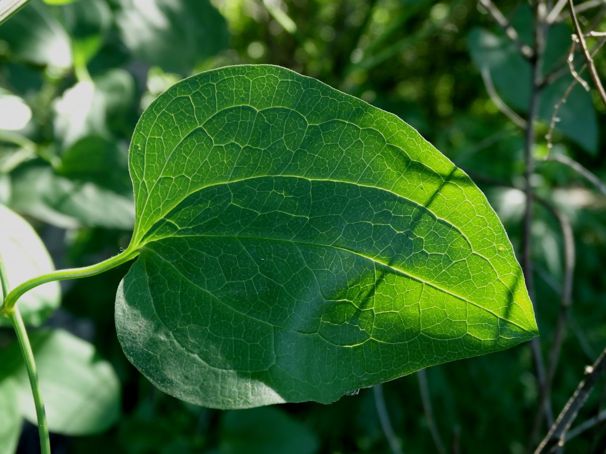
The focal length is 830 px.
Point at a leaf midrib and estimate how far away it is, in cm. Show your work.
Pixel: (363, 256)
Endpoints: (151, 241), (532, 331)
Span in the image = √((532 - 151)² + (331 - 241)²) = 391 px
Actual span ≈ 7.8 cm
Depth = focal length × actual span / span in the image = 830 × 7.8 / 391 = 16.6 cm
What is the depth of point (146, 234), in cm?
17.5
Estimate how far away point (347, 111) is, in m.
0.16
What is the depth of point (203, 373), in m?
0.17
